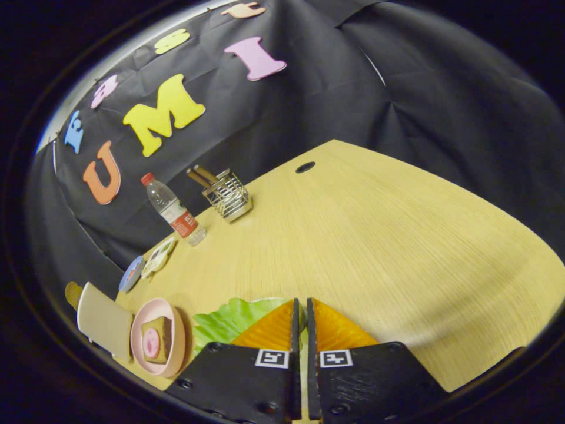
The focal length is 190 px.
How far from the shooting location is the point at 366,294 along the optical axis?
0.142m

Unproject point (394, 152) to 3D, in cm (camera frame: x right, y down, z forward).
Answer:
(49.7, -31.6, 71.3)

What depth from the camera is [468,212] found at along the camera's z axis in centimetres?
13.4

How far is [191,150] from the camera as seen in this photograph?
0.685 m

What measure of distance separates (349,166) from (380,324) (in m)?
0.349

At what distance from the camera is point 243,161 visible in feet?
2.420

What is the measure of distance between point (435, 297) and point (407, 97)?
75.8 centimetres

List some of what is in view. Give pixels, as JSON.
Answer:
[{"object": "leafy greens", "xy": [229, 321]}, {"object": "pink plate", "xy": [180, 335]}]

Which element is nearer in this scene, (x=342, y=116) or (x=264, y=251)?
(x=264, y=251)

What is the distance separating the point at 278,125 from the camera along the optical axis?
0.684 m

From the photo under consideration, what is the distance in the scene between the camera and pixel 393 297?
0.124 meters

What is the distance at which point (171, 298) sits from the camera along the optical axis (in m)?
0.310

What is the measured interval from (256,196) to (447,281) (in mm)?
463

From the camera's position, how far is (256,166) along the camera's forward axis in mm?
756

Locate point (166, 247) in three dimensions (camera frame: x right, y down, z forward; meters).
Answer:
(-0.400, 0.133, 0.546)

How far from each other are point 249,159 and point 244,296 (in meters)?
0.640

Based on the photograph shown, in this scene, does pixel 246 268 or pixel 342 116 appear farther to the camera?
pixel 342 116

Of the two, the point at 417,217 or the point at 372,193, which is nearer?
the point at 417,217
